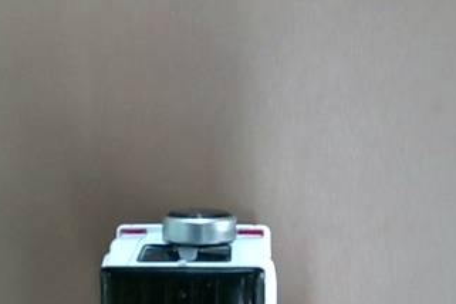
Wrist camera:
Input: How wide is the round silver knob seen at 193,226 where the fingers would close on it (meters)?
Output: 0.010 m
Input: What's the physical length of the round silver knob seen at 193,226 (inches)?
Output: 0.8 in
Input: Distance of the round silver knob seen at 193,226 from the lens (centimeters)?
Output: 14.9 cm
